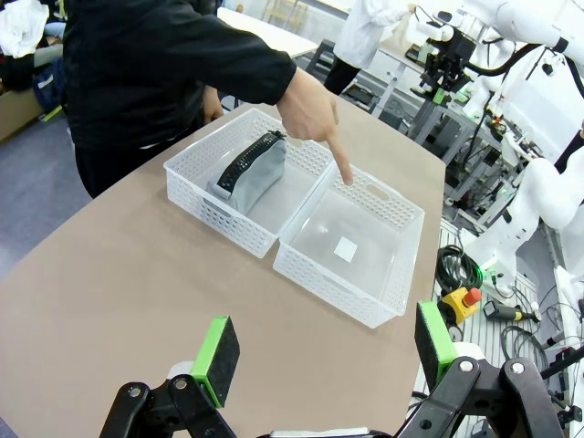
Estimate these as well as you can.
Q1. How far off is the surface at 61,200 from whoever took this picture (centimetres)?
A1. about 142.0cm

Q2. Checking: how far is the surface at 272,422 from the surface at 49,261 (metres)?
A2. about 0.377m

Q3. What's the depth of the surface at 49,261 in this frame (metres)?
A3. about 0.381m

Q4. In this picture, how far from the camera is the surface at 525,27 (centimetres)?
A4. about 46.5cm

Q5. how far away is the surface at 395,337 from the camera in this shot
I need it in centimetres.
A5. about 51.3cm

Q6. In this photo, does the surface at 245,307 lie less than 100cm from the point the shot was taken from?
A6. yes

